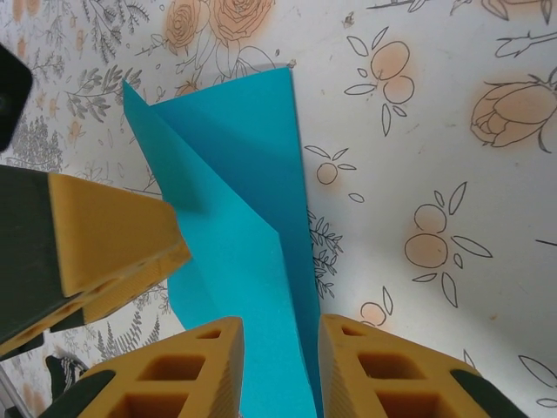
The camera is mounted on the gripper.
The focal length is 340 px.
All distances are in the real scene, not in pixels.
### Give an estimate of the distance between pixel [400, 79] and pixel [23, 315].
127 mm

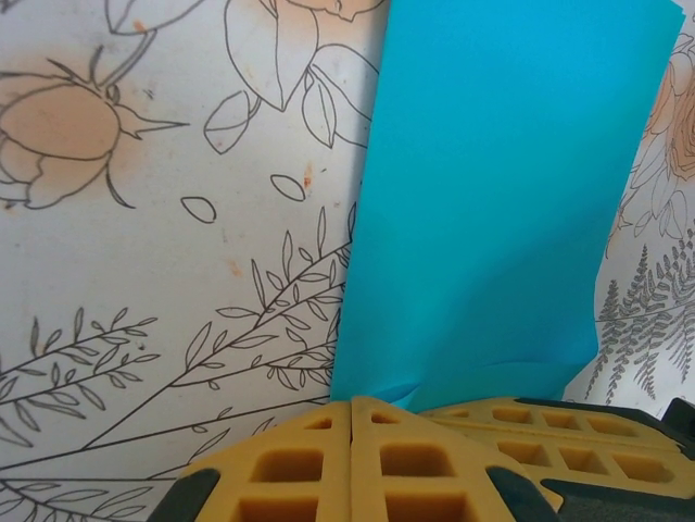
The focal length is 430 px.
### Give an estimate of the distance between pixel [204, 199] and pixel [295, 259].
20 mm

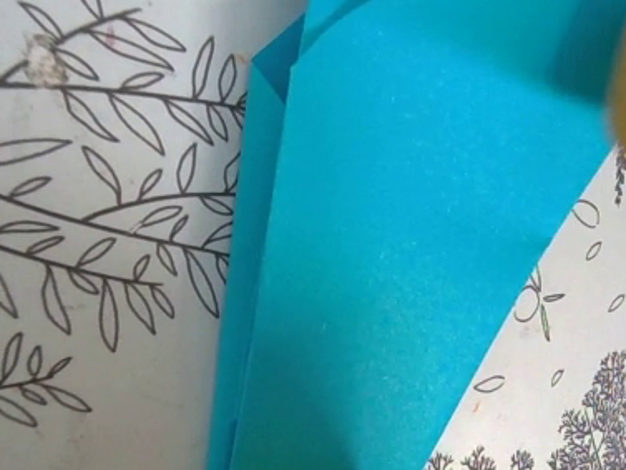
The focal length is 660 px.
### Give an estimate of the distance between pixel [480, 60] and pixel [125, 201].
45 mm

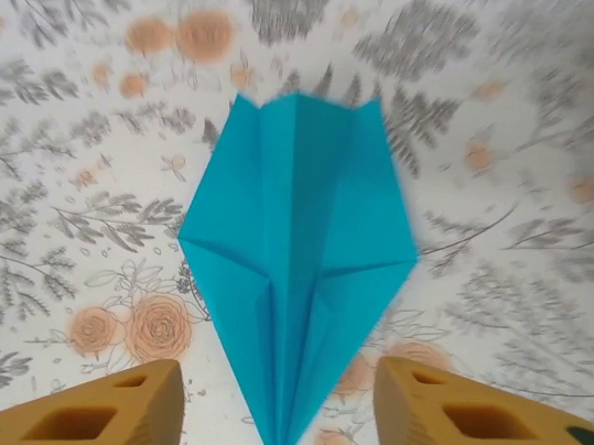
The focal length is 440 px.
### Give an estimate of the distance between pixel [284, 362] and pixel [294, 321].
21 mm

